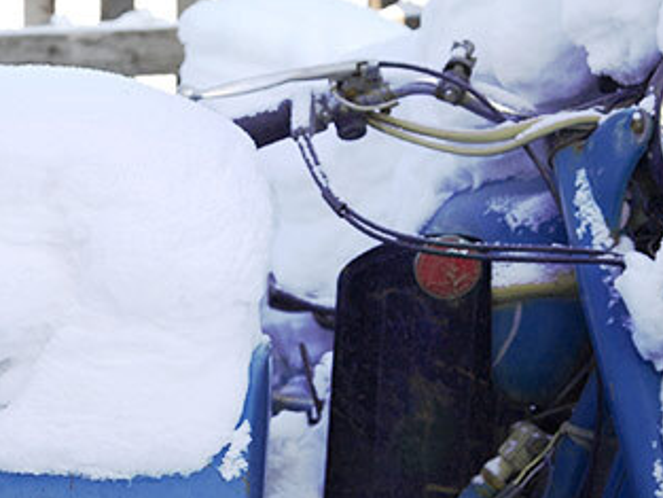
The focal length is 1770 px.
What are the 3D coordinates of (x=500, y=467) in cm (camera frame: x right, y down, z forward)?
(19, 25, 201)

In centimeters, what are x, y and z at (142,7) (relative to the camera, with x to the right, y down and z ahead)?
(-48, -61, 446)

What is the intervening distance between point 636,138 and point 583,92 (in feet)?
0.96

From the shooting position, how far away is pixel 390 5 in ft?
14.9

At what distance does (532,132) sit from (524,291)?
0.19m

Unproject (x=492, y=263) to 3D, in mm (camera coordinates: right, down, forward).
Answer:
(188, 18, 2090)

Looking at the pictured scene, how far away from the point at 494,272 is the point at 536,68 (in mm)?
297

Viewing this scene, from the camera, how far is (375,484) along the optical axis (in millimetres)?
2071

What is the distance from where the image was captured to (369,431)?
2082 millimetres

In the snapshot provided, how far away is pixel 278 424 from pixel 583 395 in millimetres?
398

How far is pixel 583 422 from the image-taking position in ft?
6.68

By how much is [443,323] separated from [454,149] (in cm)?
20

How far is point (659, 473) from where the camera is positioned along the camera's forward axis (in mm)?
1841

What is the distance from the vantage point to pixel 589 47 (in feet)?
6.97

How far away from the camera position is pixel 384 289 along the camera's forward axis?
2.07 metres

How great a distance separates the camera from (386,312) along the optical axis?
81.8 inches

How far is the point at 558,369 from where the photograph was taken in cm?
209

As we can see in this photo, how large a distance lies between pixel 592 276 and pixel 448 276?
17 cm
